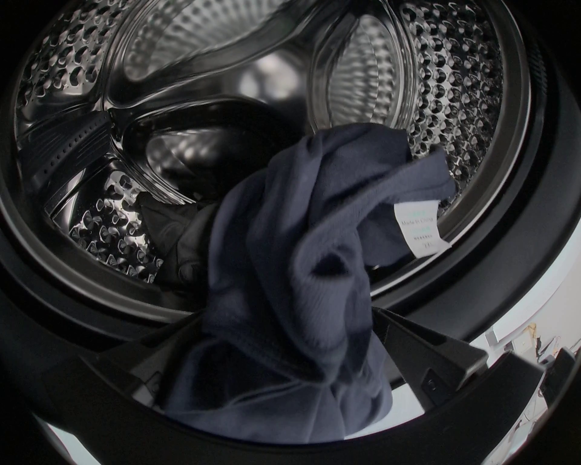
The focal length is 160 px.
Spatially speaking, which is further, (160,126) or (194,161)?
(194,161)

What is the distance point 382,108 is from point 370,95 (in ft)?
0.13

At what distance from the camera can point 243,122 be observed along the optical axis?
0.18 meters

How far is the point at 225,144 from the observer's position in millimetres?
201

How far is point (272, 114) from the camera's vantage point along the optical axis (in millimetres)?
174

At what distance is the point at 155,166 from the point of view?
0.20 m

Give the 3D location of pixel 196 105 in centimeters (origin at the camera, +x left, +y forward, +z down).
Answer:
(11.7, 14.5, -15.9)

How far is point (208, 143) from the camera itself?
0.20 meters

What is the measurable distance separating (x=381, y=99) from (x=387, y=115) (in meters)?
0.04

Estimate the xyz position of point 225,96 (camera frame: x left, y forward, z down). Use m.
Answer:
(0.078, 0.143, -0.164)

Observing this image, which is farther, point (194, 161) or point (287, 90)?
point (194, 161)

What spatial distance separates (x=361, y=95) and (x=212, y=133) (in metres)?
0.23

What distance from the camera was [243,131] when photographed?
189 millimetres

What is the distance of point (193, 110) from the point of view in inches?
5.86

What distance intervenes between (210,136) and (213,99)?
5.4 centimetres

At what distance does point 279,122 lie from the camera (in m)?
0.18

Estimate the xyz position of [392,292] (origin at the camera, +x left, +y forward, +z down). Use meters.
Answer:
(-0.084, 0.110, 0.050)

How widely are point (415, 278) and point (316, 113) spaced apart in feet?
0.74

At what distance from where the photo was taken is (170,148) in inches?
7.35

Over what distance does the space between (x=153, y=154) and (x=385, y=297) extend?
35.5 centimetres
